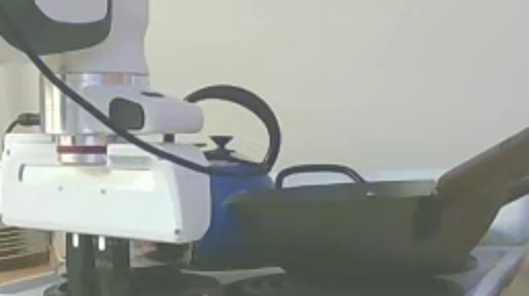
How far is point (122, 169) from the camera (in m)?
0.62
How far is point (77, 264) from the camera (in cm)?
66.2
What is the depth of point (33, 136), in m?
0.68
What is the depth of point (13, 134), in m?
0.70
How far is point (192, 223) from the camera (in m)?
0.59
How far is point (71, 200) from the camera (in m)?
0.65
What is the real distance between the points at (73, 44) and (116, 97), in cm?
5.4
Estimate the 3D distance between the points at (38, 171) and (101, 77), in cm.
11.2
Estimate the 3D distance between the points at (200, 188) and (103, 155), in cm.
8.1
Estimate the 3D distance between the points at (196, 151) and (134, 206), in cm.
6.2
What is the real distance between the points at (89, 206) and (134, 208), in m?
0.05
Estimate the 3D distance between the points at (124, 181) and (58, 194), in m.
0.07
